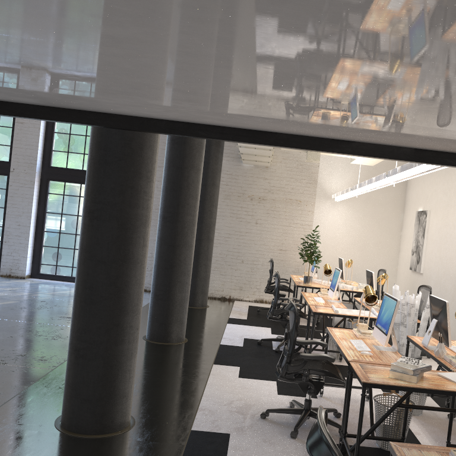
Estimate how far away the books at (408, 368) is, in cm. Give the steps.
Edge pixels: (390, 366), (430, 370)
True size ≈ 29.5 cm
Size in the image = √((430 − 390)² + (370 − 366)²) = 40 px
Focal length ≈ 530 px
Distance = focal length × true size ÷ size in the image = 530 × 29.5 ÷ 40 = 390.9 cm
